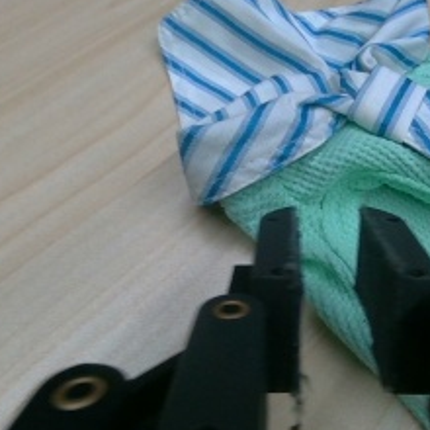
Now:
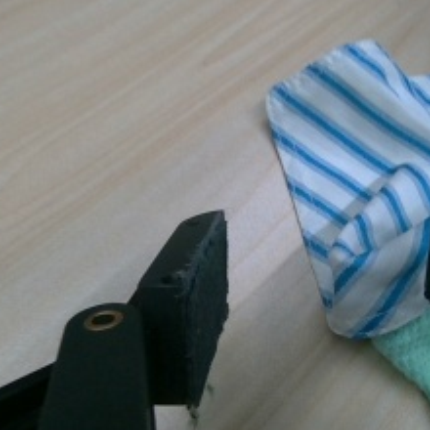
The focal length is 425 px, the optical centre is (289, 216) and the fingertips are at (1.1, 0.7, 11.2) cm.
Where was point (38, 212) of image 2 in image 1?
out of view
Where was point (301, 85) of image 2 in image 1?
[186, 13]
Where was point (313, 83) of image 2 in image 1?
[195, 10]
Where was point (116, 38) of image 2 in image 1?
out of view
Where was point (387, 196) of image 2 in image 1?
[248, 96]
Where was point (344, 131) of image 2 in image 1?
[224, 52]
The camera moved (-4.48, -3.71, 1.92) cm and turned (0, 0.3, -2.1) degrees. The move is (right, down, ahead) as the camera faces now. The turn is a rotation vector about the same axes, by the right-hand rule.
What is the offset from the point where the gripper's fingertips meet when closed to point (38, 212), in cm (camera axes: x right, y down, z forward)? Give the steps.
Same point in image 1: out of view, so can't triangulate
Depth ~ 13.5 cm
Right of the camera = (x - centre x) * depth / focal length = (38 - 289) * 13.5 / 425 = -8.0 cm
Down from the camera = (y - centre y) * depth / focal length = (212 - 216) * 13.5 / 425 = -0.1 cm
Offset = (right, down, depth) - fingertips = (-8.0, -0.1, 13.5) - (1.1, 0.7, 11.2) = (-9.1, -0.8, 2.3) cm
If I closed now, would that point be between the fingertips? no
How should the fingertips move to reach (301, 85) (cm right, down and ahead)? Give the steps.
Same point in image 1: (186, 13)
Lens distortion: small
Corrected for the turn = (186, 13) rotated by (0, -0.3, 2.1) degrees = (191, 9)
Disparity in x = 191 - 301 = -110 px
Pixels from centre = 191 - 289 = -98 px
Depth = (focal length * move right - pixels from centre * move ahead) / disparity = (425 * (-4.48) - (-98) * 1.92) / (-110) = (-1904 - (-188.16)) / (-110) = -1715.84 / (-110) = 15.6 cm
Right of the camera = (x - centre x) * depth / focal length = (301 - 289) * 15.6 / 425 = 0.4 cm
Down from the camera = (y - centre y) * depth / focal length = (85 - 216) * 15.6 / 425 = -4.8 cm
Offset = (right, down, depth) - fingertips = (0.4, -4.8, 15.6) - (1.1, 0.7, 11.2) = (-0.7, -5.5, 4.4) cm
If I closed now, would that point be between the fingertips? no
